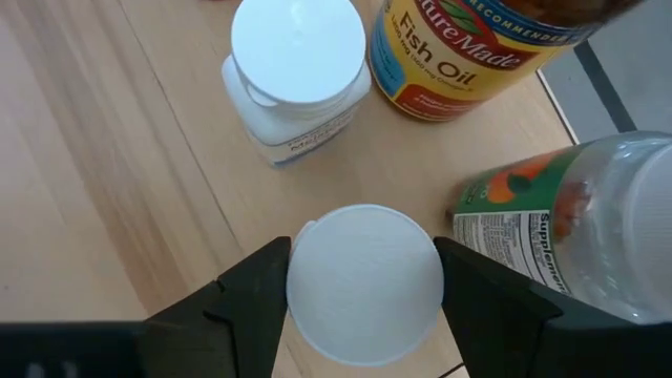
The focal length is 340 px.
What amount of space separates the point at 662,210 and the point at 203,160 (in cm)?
17.4

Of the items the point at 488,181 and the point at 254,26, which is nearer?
the point at 254,26

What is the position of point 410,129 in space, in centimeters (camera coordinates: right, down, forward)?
(4.2, -3.4, 18.9)

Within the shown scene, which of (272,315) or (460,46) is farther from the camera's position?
(460,46)

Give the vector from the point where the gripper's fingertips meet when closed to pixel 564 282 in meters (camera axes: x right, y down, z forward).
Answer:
(0.064, 0.012, 0.001)

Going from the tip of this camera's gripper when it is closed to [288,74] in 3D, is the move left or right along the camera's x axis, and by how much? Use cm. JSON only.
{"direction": "left", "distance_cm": 2.4}

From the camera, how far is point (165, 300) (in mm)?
208

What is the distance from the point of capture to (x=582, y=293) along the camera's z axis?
0.344 feet

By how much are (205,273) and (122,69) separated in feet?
0.461

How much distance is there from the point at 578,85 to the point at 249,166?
1435mm

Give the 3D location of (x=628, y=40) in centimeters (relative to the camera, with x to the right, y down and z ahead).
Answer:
(109.3, -55.6, 125.6)

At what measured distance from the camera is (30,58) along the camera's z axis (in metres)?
0.211

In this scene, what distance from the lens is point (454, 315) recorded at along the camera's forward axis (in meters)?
0.091

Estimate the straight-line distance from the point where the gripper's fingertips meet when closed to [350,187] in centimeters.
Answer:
7.5

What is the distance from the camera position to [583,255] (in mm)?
99

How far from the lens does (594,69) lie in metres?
1.229

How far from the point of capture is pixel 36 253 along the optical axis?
0.201 m

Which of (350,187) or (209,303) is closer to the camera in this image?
(209,303)

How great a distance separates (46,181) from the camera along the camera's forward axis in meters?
0.206

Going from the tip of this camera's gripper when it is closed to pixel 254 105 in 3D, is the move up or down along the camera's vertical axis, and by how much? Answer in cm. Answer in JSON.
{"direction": "up", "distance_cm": 4.6}

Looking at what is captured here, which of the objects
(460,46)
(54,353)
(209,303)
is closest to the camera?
(54,353)

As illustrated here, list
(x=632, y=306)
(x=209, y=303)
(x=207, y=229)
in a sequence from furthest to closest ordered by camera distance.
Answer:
(x=207, y=229) > (x=632, y=306) > (x=209, y=303)

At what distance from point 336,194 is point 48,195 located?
0.577ft

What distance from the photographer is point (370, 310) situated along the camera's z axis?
96 millimetres

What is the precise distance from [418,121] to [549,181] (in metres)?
0.087

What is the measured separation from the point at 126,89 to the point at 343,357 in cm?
21.3

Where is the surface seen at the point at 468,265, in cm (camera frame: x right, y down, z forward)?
(3.3, 1.8, 8.4)
